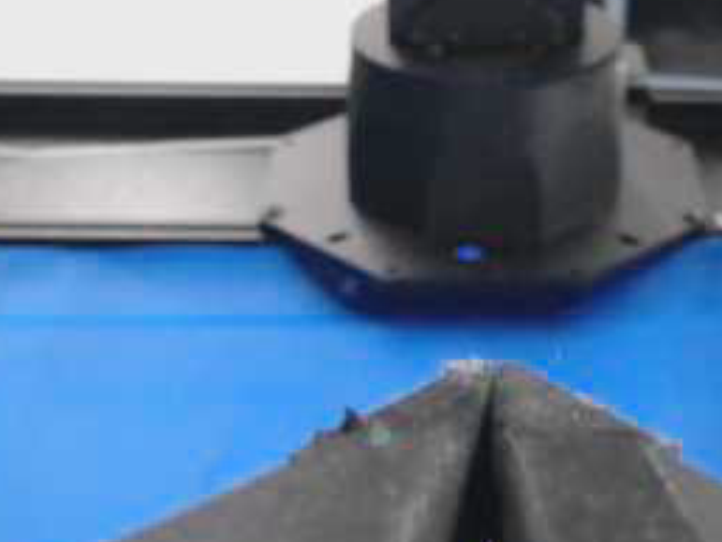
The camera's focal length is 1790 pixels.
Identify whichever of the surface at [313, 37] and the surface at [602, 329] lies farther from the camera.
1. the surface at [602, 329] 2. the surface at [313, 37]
2
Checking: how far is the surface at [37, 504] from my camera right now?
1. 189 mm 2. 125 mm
2
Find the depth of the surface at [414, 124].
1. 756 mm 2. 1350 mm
1
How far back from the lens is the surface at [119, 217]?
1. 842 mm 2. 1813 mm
1
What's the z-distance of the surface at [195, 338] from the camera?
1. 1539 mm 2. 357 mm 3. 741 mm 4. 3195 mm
3
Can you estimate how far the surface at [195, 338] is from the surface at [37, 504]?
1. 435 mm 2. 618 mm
2
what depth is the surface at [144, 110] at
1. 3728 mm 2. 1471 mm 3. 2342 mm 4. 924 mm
4
